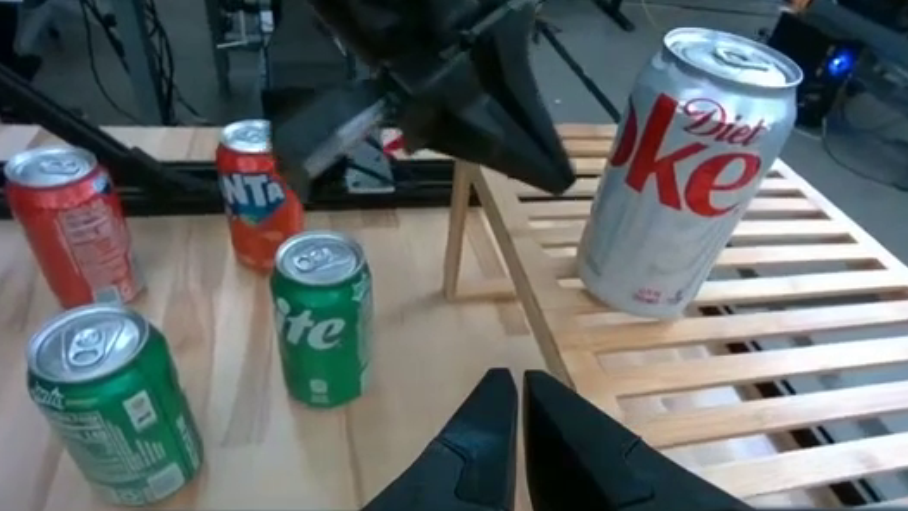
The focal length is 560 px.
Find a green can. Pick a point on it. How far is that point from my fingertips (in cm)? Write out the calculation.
Where the fingertips would meet: pixel (530, 398), depth: about 10.9 cm
Green can: pixel (106, 392), depth: about 27.5 cm
Ahead = object depth - fingertip depth = 27.5 - 10.9 = 16.6 cm
Right of the fingertips: about -19.3 cm
Down from the fingertips: about 2.6 cm
Total distance = sqrt(ahead^2 + right^2 + down^2) = sqrt(16.6^2 + (-19.3)^2 + 2.6^2) = 25.6 cm
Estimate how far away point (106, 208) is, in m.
0.411
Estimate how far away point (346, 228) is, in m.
0.581
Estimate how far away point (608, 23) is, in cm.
414.8
